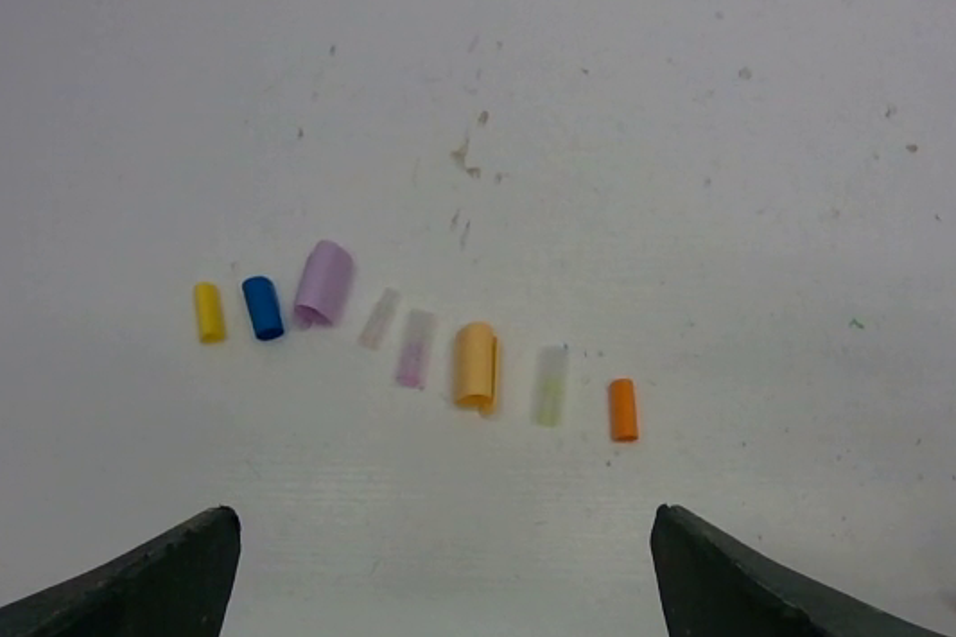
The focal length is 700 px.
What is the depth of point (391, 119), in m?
0.406
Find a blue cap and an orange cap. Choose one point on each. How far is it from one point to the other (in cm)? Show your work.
Blue cap: at (260, 296), depth ≈ 35.8 cm
Orange cap: at (623, 410), depth ≈ 35.1 cm
Difference in the image plane ≈ 19.3 cm
Depth difference = 35.8 − 35.1 = 0.7 cm
Distance = √(difference in the image plane² + depth difference²) = √(19.3² + 0.7²) = 19.3 cm
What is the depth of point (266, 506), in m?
0.339
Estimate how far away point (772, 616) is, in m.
0.092
